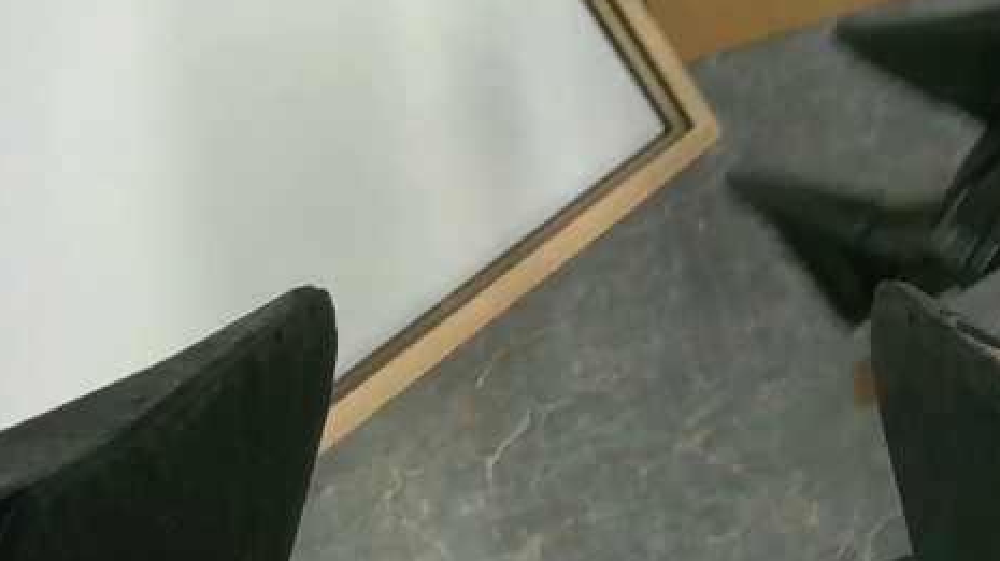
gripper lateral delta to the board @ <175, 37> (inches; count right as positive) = -8
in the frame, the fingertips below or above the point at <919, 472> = above
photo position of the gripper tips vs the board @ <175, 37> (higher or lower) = lower
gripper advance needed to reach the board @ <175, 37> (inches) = 10
